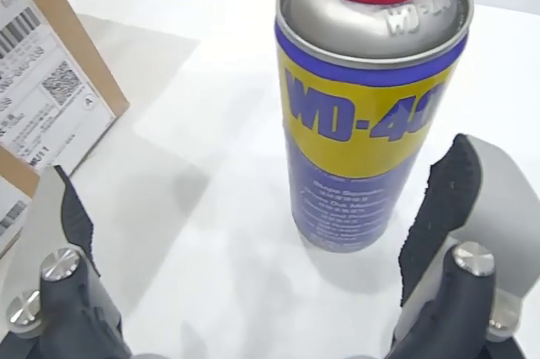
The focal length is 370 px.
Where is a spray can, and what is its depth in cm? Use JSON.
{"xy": [370, 92], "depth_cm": 11.2}
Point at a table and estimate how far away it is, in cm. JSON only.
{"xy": [175, 100], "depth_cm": 32.0}
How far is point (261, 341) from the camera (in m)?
0.203
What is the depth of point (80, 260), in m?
0.080
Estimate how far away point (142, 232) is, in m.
0.253
